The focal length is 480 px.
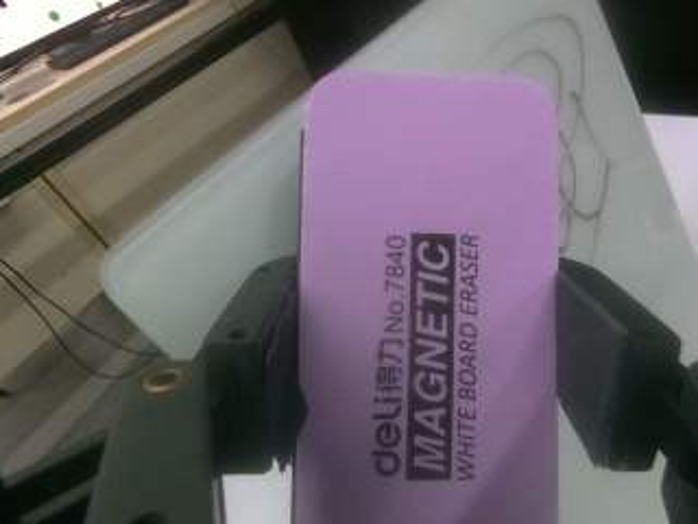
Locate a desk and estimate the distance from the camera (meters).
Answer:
[83,84], 1.259 meters

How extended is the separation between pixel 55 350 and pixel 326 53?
1.357 m

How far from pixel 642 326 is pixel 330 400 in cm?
5.3

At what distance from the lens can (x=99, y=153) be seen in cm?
129.2

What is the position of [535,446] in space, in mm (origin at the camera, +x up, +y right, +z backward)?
(-34, 35, -86)

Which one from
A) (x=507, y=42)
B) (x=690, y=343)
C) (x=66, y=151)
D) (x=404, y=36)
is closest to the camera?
(x=404, y=36)

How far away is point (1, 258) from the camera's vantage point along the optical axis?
1.169 metres

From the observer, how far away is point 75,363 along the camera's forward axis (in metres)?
1.616

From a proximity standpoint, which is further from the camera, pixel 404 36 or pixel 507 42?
pixel 507 42

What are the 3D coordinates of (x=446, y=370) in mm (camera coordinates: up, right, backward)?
(-20, 18, -87)

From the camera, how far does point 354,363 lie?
0.284ft

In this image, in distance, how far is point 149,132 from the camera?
1.361 m

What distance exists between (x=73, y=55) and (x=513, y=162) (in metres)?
1.627

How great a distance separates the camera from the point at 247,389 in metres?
0.070

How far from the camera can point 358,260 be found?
0.088 meters

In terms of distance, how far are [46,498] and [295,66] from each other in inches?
66.06

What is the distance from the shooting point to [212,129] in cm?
147.5

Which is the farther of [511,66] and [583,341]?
[511,66]
